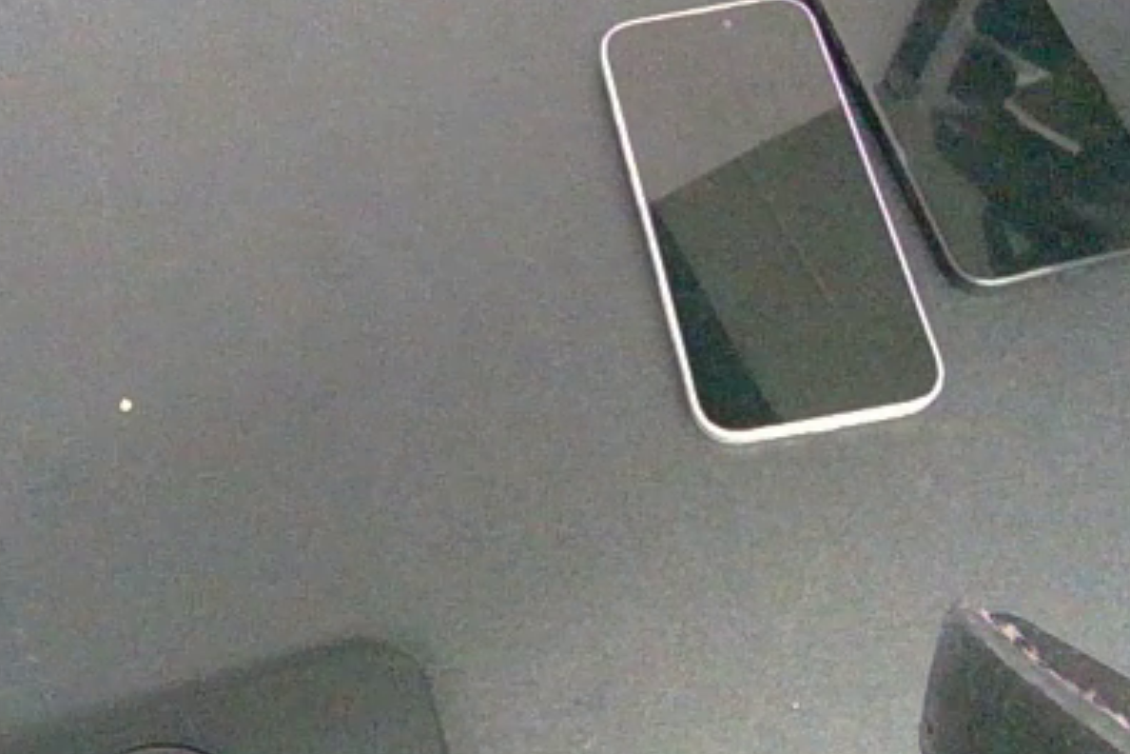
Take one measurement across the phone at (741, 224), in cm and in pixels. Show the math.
Actual span ~ 7.3 cm
Endpoints: (650, 249), (876, 188)
Span in the image = sqrt((876 - 650)**2 + (249 - 188)**2) = 234 px
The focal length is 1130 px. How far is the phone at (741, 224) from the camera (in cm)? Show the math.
Distance = focal length * actual span / span in the image = 1130 * 7.3 / 234 = 35.3 cm
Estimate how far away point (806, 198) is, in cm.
34.2
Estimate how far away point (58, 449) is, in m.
0.331
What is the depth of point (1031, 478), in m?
0.303
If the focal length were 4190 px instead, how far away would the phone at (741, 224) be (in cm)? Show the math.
Distance = focal length * actual span / span in the image = 4190 * 7.3 / 234 = 130.7 cm
